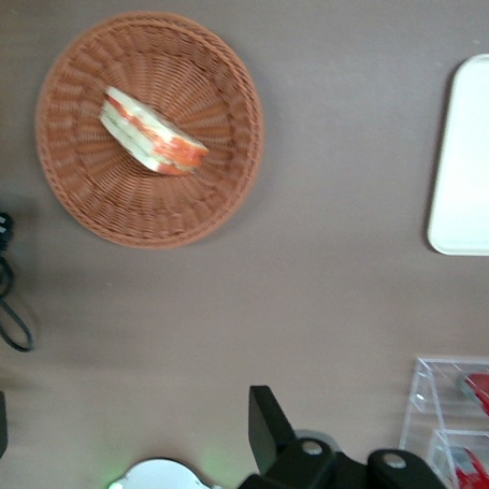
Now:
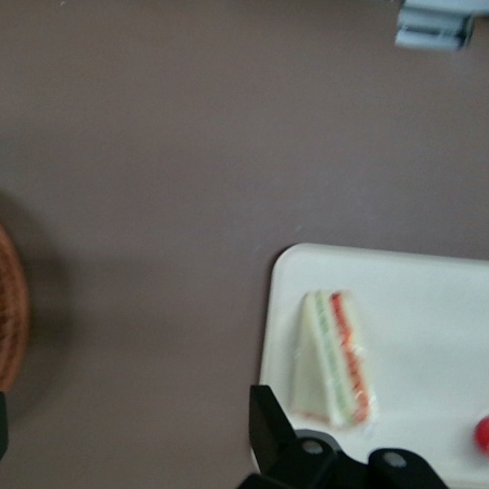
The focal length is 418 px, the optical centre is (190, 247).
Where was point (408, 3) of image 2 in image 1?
out of view
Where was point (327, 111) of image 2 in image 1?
out of view
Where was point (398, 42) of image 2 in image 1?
out of view
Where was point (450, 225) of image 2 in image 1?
out of view
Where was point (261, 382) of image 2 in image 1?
[438, 178]
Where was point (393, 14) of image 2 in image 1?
out of view
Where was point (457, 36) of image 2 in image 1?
out of view
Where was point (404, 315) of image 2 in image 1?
out of view
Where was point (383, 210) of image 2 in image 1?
out of view
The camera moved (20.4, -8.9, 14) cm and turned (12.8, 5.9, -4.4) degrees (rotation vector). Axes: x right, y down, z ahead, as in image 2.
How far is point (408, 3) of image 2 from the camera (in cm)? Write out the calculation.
Match in image 1: out of view, so can't triangulate
Estimated depth ≈ 45.9 cm
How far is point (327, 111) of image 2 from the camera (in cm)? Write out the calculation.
Match in image 1: out of view, so can't triangulate
Estimated depth ≈ 46.4 cm
